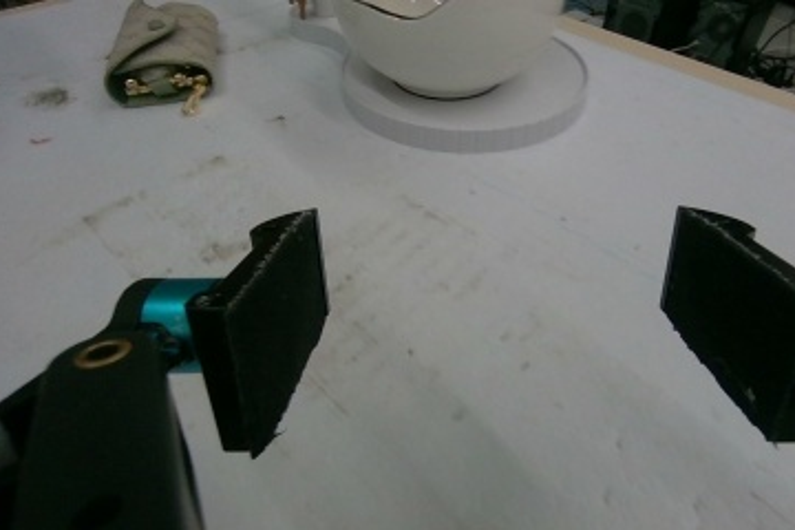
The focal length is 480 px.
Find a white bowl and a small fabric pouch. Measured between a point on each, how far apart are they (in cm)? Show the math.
White bowl: at (449, 47), depth ≈ 24.4 cm
Small fabric pouch: at (162, 56), depth ≈ 30.0 cm
Difference in the image plane ≈ 18.3 cm
Depth difference = 30.0 − 24.4 = 5.6 cm
Straight-line distance = √(difference in the image plane² + depth difference²) = √(18.3² + 5.6²) = 19.1 cm
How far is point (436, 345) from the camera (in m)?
0.189
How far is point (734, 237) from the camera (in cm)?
8.9
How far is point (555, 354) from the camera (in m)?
0.188
